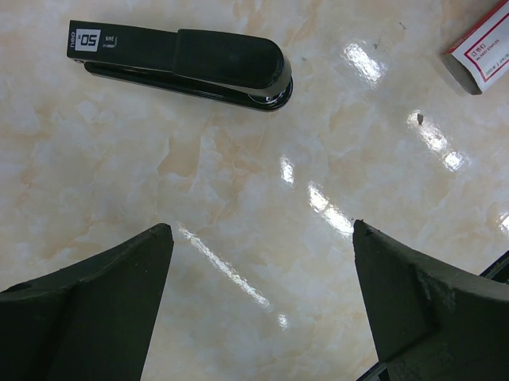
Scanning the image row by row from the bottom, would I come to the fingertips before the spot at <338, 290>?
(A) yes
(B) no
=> B
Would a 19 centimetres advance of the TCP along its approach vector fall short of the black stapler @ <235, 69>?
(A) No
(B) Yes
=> A
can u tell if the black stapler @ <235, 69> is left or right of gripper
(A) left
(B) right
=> A
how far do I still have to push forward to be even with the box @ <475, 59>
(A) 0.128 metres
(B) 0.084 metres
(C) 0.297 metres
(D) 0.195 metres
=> A
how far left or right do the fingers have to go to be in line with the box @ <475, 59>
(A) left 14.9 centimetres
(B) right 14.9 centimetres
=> B
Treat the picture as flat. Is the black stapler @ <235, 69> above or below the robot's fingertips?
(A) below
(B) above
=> B
